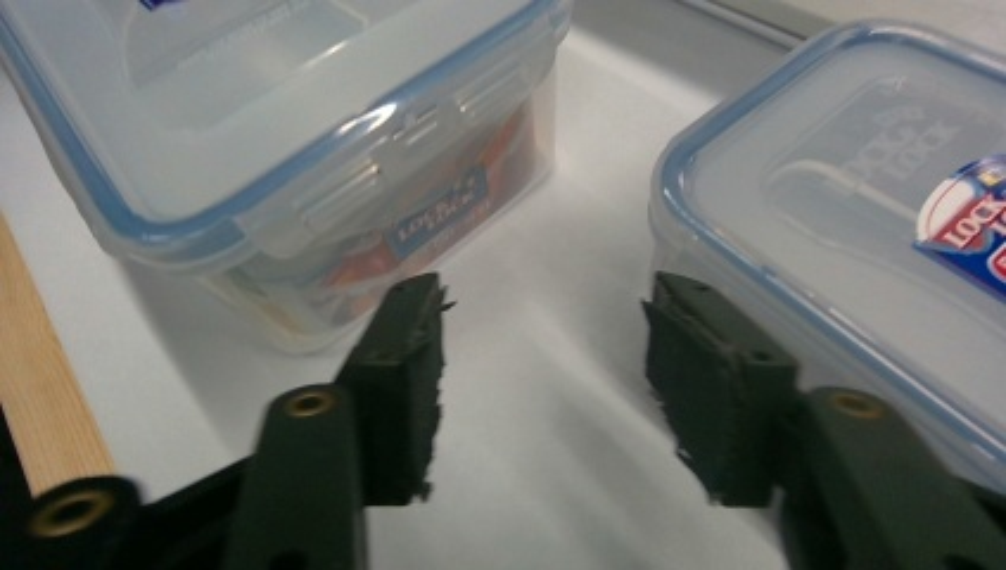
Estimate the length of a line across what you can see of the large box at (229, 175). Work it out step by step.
Real span: about 13.2 cm
Edge pixels: (60, 175), (542, 175)
Span in the image = 542 - 60 = 482 px
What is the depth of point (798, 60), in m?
0.128
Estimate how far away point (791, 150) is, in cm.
11.5
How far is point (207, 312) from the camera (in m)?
0.171
